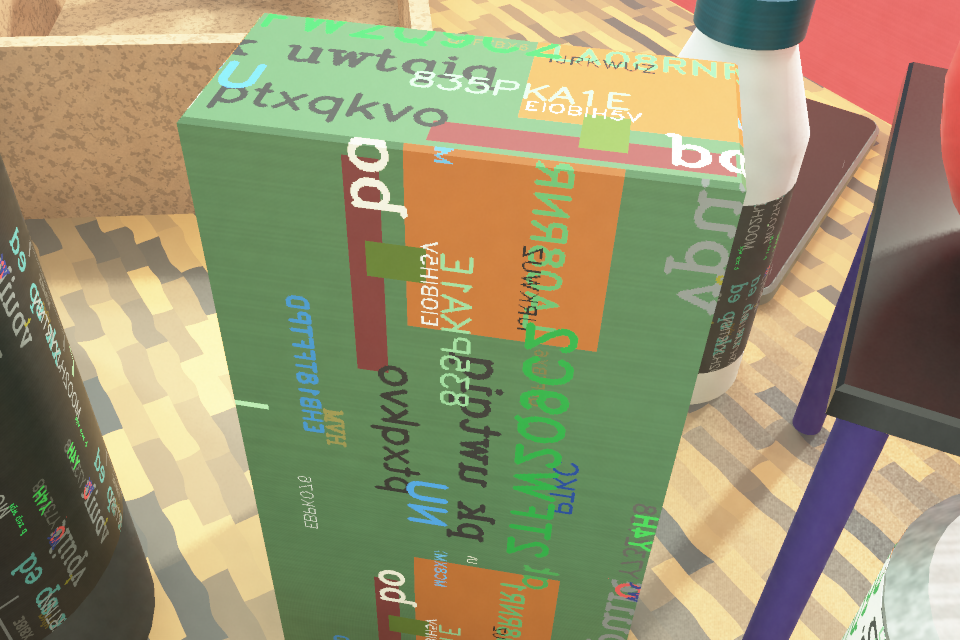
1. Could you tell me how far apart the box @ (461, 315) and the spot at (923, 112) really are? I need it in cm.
13.4 cm
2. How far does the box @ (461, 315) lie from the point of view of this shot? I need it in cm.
16.1 cm
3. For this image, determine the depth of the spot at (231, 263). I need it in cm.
16.2 cm
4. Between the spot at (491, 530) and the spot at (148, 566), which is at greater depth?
the spot at (148, 566)
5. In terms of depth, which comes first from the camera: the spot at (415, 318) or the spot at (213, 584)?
the spot at (415, 318)
